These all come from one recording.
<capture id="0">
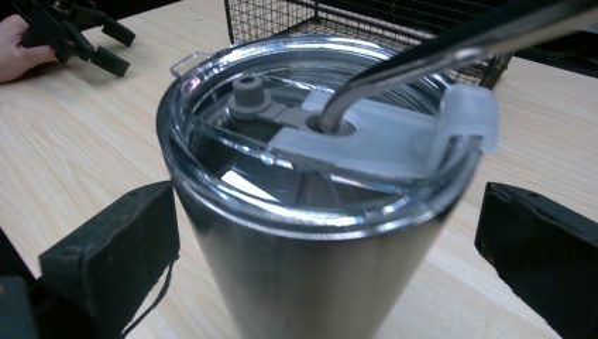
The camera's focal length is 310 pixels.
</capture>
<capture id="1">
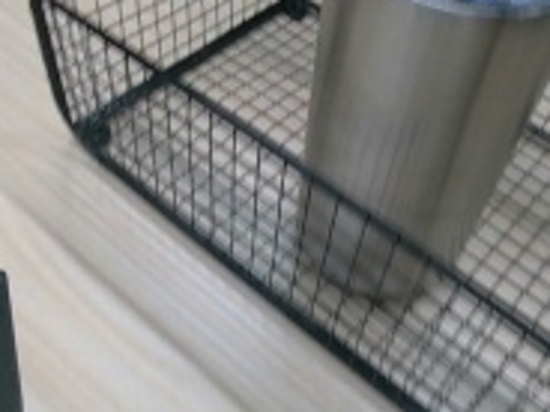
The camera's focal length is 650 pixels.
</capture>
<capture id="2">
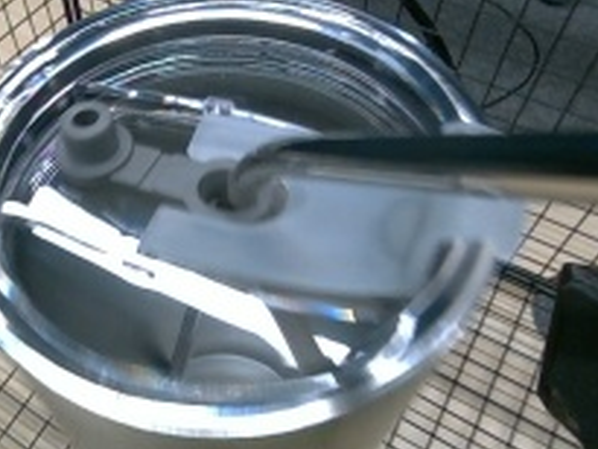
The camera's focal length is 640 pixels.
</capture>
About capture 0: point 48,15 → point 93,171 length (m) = 0.210
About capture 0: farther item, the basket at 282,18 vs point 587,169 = basket at 282,18
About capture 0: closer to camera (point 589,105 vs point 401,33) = point 589,105
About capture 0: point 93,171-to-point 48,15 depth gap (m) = 0.061
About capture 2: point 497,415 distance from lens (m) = 0.266
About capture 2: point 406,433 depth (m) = 0.257
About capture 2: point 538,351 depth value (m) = 0.284
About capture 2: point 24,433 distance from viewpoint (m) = 0.234
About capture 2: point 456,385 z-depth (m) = 0.271
